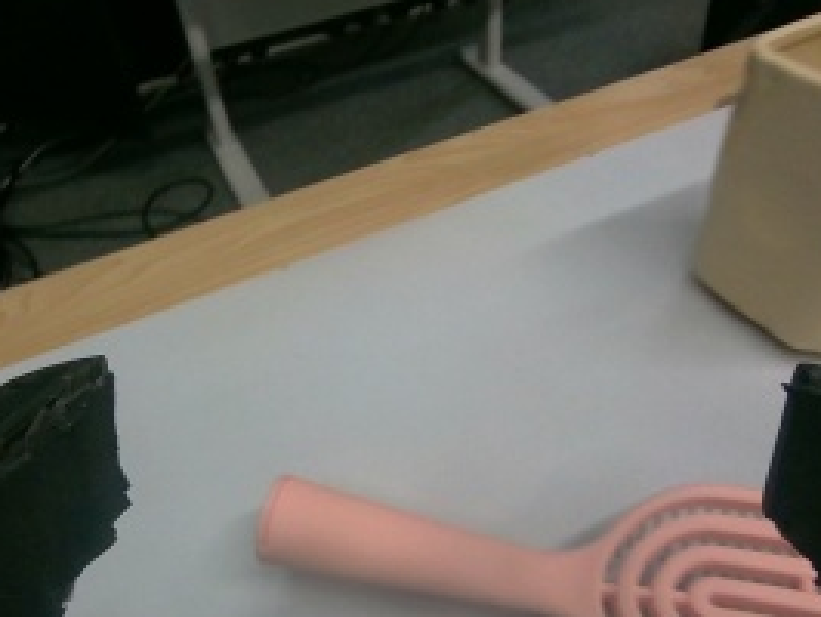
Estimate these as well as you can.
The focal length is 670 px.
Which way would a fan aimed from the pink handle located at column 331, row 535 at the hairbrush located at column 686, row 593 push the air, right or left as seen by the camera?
right
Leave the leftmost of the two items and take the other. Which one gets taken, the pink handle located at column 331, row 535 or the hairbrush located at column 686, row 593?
the hairbrush
